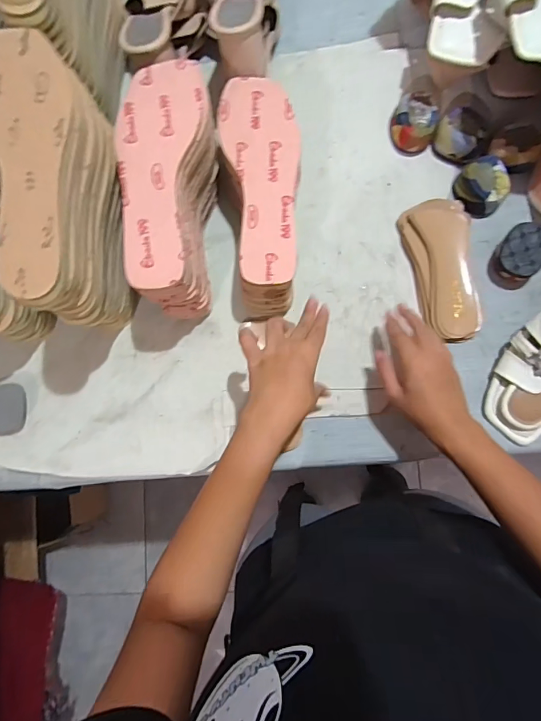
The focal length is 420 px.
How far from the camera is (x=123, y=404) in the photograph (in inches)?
20.92

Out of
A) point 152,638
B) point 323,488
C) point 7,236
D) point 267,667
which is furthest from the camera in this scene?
point 323,488

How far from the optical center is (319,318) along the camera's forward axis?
0.445 meters

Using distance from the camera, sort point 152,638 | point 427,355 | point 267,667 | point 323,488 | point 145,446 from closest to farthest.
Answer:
point 267,667, point 152,638, point 427,355, point 145,446, point 323,488

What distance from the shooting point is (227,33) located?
0.456m

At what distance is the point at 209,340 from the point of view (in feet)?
1.742

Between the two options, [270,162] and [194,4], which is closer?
[270,162]

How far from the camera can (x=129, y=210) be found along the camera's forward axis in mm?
407

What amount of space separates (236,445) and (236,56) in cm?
42.5

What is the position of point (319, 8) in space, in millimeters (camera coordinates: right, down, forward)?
(67, -482, 580)

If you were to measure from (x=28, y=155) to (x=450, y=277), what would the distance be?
1.434 ft

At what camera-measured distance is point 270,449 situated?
1.178 ft

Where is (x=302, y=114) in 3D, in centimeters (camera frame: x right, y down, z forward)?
(4.2, -33.0, 56.9)

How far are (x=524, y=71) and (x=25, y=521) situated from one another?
4.362 feet

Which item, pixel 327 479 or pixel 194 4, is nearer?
pixel 194 4

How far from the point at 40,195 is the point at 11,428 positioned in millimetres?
317

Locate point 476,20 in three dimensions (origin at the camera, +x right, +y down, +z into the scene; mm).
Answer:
(215, -355, 443)

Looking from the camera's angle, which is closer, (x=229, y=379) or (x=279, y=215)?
(x=279, y=215)

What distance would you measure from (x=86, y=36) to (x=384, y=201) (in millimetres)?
388

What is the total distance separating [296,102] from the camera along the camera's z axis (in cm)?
57.1

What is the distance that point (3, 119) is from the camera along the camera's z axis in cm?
35.4

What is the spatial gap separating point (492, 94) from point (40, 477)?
2.431 feet

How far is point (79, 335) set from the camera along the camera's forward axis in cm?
54.3
